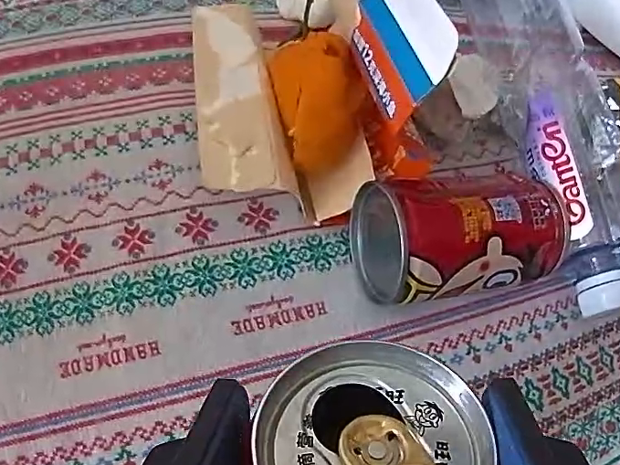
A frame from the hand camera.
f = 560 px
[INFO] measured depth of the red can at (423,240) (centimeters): 20.7
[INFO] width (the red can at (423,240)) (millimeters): 46
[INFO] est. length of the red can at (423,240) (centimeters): 9.6
